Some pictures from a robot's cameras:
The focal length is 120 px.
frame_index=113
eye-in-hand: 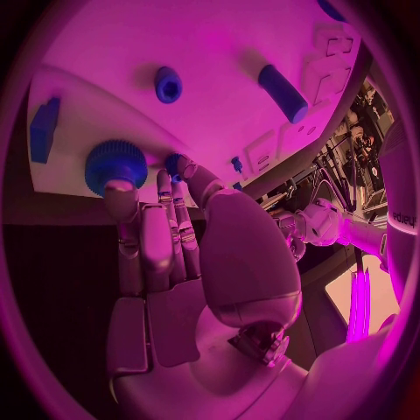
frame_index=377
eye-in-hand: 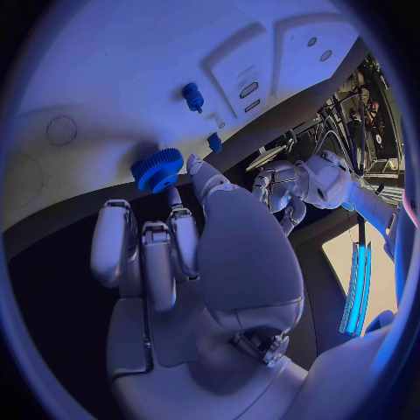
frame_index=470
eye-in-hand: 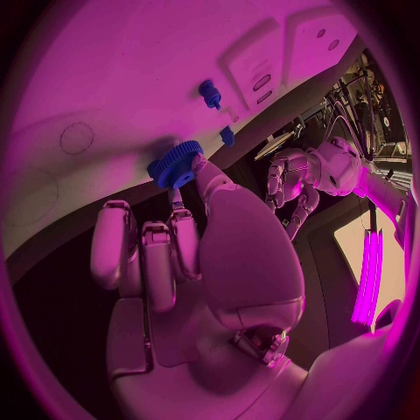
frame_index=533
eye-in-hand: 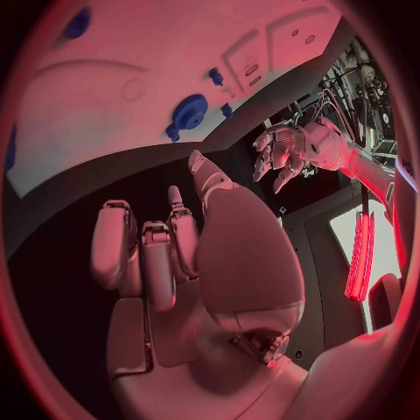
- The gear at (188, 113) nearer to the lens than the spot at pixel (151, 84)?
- nope
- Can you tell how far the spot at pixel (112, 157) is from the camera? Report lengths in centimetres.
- 13.6 cm
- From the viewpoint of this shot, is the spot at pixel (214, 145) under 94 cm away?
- yep
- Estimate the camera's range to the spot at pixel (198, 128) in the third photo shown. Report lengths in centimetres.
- 13.1 cm
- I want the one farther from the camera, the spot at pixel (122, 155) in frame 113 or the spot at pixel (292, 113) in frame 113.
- the spot at pixel (122, 155) in frame 113
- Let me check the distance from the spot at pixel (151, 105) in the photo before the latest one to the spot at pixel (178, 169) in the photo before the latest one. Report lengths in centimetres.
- 5.7 cm
